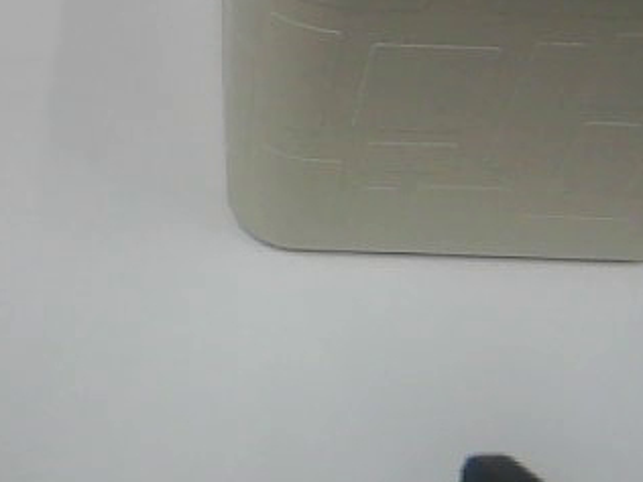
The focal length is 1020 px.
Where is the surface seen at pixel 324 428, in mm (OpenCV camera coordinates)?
(1, 76, 412)

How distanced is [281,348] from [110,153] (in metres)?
0.138

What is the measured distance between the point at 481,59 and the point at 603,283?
158 mm

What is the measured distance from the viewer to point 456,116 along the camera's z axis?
0.400 metres

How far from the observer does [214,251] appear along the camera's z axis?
464 mm

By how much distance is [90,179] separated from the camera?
48.1cm

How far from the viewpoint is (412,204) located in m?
0.445

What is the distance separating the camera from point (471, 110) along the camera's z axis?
1.302 feet

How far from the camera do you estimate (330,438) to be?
409 mm

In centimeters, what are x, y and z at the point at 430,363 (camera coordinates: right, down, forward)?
(4.6, 5.2, 44.2)

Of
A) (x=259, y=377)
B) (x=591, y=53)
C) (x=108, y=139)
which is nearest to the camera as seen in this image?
(x=591, y=53)

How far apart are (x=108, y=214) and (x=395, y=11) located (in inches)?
7.13

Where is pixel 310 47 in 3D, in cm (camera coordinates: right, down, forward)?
(-0.4, -6.9, 36.8)

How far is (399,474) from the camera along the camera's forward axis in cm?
40.4

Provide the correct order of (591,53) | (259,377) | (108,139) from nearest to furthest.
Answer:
(591,53), (259,377), (108,139)

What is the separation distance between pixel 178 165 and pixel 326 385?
0.140 metres

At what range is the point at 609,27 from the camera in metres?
0.367

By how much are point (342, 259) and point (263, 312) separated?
1.95 inches

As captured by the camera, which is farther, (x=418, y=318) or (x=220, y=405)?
(x=418, y=318)

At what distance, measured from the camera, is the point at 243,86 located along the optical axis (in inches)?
16.02

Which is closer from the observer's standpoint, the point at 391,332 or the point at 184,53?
the point at 391,332

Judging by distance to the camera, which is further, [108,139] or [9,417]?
[108,139]

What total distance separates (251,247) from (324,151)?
0.251 ft
